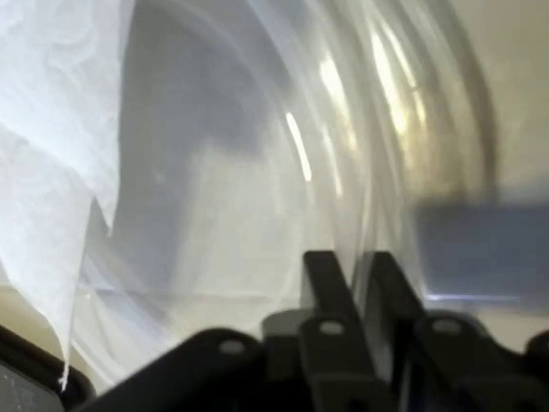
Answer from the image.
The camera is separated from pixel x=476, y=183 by 16.4 cm.
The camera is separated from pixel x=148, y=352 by 27.9 cm.
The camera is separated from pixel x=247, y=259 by 22.2 cm.
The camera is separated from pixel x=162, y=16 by 20.8 cm.
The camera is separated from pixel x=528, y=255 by 16.3 cm.
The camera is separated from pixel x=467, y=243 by 17.1 cm.
